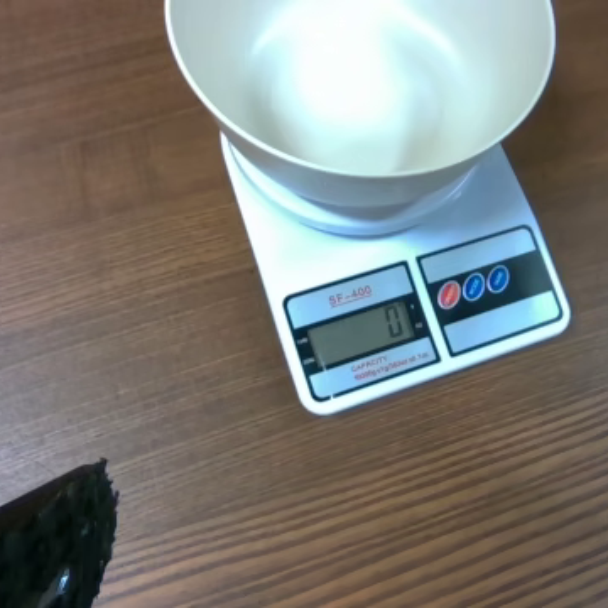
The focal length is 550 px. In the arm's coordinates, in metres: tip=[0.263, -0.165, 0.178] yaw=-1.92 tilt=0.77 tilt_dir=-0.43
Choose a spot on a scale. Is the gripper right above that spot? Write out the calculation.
Scale: at (416, 289)
Spot straight below the gripper: (345, 488)
Offset right in the image ≈ 0.033 m
Offset up in the image ≈ 0.099 m
Image right, in the arm's axes = (cos(yaw), sin(yaw)) = (cos(-1.92), sin(-1.92)) = (-0.342, -0.940)
Image up, in the arm's axes = (-sin(yaw), cos(yaw)) = (0.940, -0.342)
Move = offset right * image right + offset up * image up = 0.033 * (-0.342, -0.940) + 0.099 * (0.940, -0.342) = (0.082, -0.065) m
Goal = tip + move = (0.263, -0.165) + (0.082, -0.065) = (0.345, -0.230) m
Distance to move = sqrt(0.082^2 + (-0.065)^2) = 0.105 m
Lined up (within 0.02 m)? 0.105 >= 0.02, so no
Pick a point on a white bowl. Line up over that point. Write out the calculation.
White bowl: at (363, 93)
Spot straight below the gripper: (345, 488)
Offset right in the image ≈ 0.002 m
Offset up in the image ≈ 0.201 m
Image right, in the arm's axes = (cos(yaw), sin(yaw)) = (cos(-1.92), sin(-1.92)) = (-0.342, -0.940)
Image up, in the arm's axes = (-sin(yaw), cos(yaw)) = (0.940, -0.342)
Move = offset right * image right + offset up * image up = 0.002 * (-0.342, -0.940) + 0.201 * (0.940, -0.342) = (0.188, -0.071) m
Goal = tip + move = (0.263, -0.165) + (0.188, -0.071) = (0.451, -0.236) m
Distance to move = sqrt(0.188^2 + (-0.071)^2) = 0.201 m
Already lined up (within 0.02 m)? 0.201 >= 0.02, so no
